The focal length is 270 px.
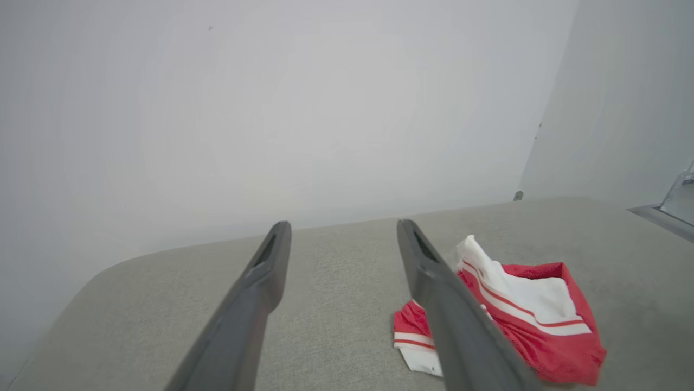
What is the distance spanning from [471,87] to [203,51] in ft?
1.756

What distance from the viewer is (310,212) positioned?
616 mm

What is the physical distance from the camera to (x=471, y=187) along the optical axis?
2.354ft

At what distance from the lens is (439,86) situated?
1.843 ft

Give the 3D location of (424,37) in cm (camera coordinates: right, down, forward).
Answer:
(15.3, -29.1, 50.9)

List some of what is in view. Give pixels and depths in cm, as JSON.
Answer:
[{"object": "garment", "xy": [531, 320], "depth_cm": 23.0}]

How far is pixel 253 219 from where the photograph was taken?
0.583 m

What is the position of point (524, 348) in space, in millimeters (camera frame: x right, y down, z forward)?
(154, 139, 221)

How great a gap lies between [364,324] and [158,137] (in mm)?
455

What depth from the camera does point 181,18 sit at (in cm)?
39.3

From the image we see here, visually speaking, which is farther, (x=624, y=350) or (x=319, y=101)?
(x=319, y=101)

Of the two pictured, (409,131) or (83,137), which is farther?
(409,131)

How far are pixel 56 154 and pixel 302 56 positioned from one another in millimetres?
453

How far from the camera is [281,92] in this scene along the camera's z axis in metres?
0.482

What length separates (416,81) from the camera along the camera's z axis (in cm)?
54.3

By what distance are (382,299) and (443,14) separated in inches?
20.51

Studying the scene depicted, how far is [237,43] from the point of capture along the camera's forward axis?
16.90 inches
